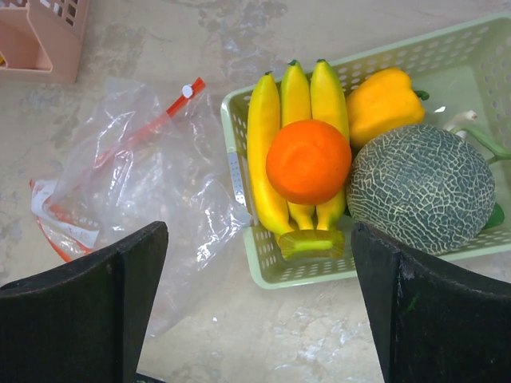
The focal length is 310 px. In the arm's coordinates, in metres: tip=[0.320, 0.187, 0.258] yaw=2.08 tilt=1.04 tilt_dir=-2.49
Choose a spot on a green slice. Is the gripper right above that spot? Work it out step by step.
Green slice: pixel (311, 242)
Where the gripper would land: (293, 232)
Offset right in the image ≈ 0.015 m
Offset up in the image ≈ -0.007 m
Image right, in the arm's axes = (cos(yaw), sin(yaw)) = (cos(2.08), sin(2.08)) = (-0.487, 0.873)
Image up, in the arm's axes = (-sin(yaw), cos(yaw)) = (-0.873, -0.487)
Move = offset right · image right + offset up · image up = 0.015 · (-0.487, 0.873) + (-0.007) · (-0.873, -0.487) = (-0.001, 0.017) m
Goal = tip + move = (0.320, 0.187) + (-0.001, 0.017) = (0.319, 0.204) m
Distance to move = √((-0.001)² + 0.017²) = 0.017 m
Lined up (within 0.02 m)? 0.017 < 0.02, so yes
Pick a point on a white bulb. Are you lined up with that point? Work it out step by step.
White bulb: pixel (465, 121)
Where the gripper would land: (293, 232)
Offset right in the image ≈ 0.169 m
Offset up in the image ≈ 0.114 m
Image right, in the arm's axes = (cos(yaw), sin(yaw)) = (cos(2.08), sin(2.08)) = (-0.487, 0.873)
Image up, in the arm's axes = (-sin(yaw), cos(yaw)) = (-0.873, -0.487)
Move = offset right · image right + offset up · image up = 0.169 · (-0.487, 0.873) + 0.114 · (-0.873, -0.487) = (-0.182, 0.092) m
Goal = tip + move = (0.320, 0.187) + (-0.182, 0.092) = (0.138, 0.279) m
Distance to move = √((-0.182)² + 0.092²) = 0.204 m
Lined up (within 0.02 m)? 0.204 ≥ 0.02, so no
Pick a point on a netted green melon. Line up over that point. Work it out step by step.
Netted green melon: pixel (421, 187)
Where the gripper would land: (293, 232)
Offset right in the image ≈ 0.100 m
Offset up in the image ≈ 0.033 m
Image right, in the arm's axes = (cos(yaw), sin(yaw)) = (cos(2.08), sin(2.08)) = (-0.487, 0.873)
Image up, in the arm's axes = (-sin(yaw), cos(yaw)) = (-0.873, -0.487)
Move = offset right · image right + offset up · image up = 0.100 · (-0.487, 0.873) + 0.033 · (-0.873, -0.487) = (-0.078, 0.071) m
Goal = tip + move = (0.320, 0.187) + (-0.078, 0.071) = (0.242, 0.258) m
Distance to move = √((-0.078)² + 0.071²) = 0.105 m
Lined up before moving (within 0.02 m)? 0.105 ≥ 0.02, so no
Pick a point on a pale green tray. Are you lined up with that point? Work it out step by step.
Pale green tray: pixel (263, 275)
Where the gripper would land: (293, 232)
Offset right in the image ≈ -0.038 m
Offset up in the image ≈ -0.042 m
Image right, in the arm's axes = (cos(yaw), sin(yaw)) = (cos(2.08), sin(2.08)) = (-0.487, 0.873)
Image up, in the arm's axes = (-sin(yaw), cos(yaw)) = (-0.873, -0.487)
Move = offset right · image right + offset up · image up = -0.038 · (-0.487, 0.873) + (-0.042) · (-0.873, -0.487) = (0.055, -0.013) m
Goal = tip + move = (0.320, 0.187) + (0.055, -0.013) = (0.375, 0.174) m
Distance to move = √(0.055² + (-0.013)²) = 0.057 m
Lined up (within 0.02 m)? 0.057 ≥ 0.02, so no
